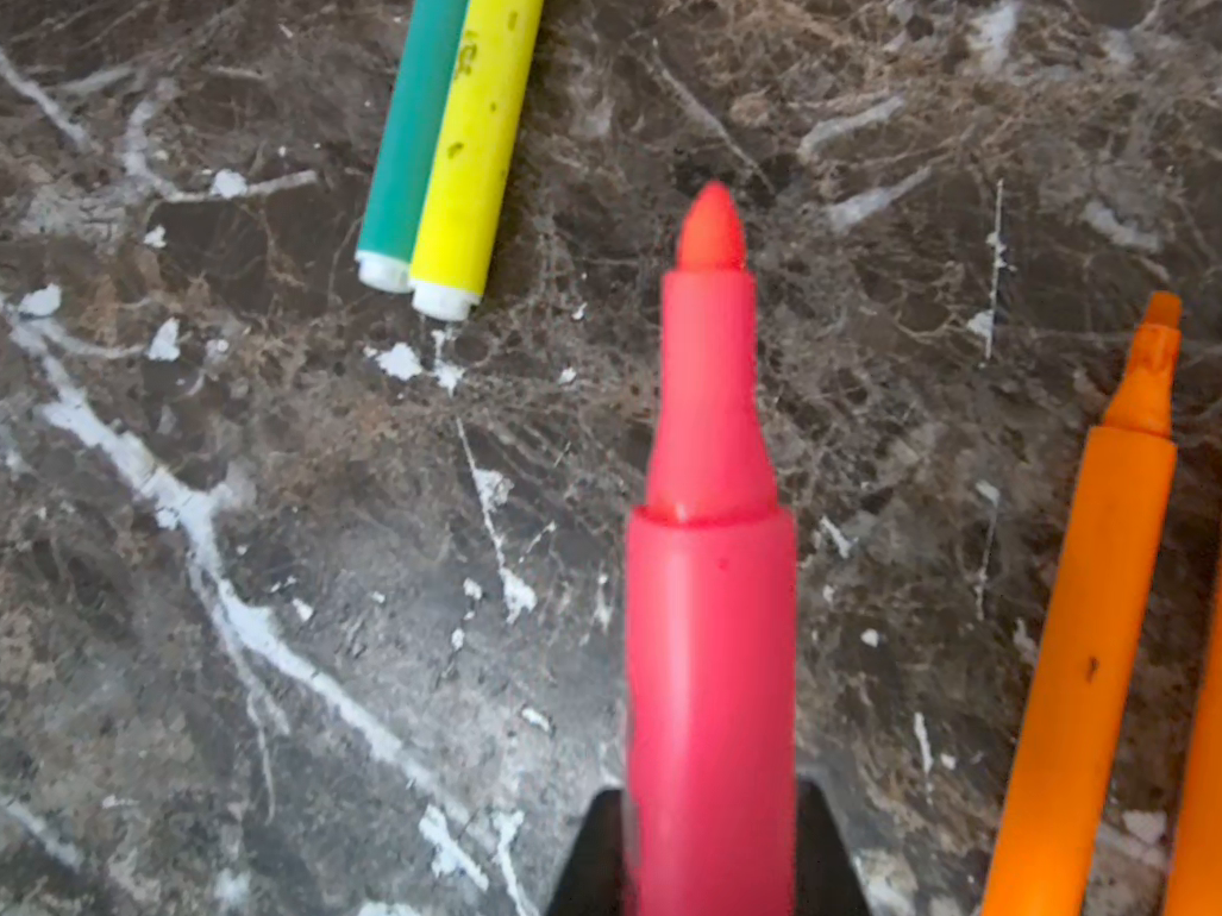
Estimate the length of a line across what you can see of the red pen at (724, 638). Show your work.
Real size ≈ 1.4 cm
Edge pixels: (626, 638), (795, 638)
Size in the image = 795 − 626 = 169 px
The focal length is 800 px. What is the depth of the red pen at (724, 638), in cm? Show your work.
Distance = focal length × real size / size in the image = 800 × 1.4 / 169 = 6.6 cm
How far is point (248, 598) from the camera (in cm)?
18.8
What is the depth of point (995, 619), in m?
0.159
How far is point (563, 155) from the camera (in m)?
0.184
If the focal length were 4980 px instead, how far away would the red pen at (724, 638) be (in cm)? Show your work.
Distance = focal length × real size / size in the image = 4980 × 1.4 / 169 = 41.3 cm
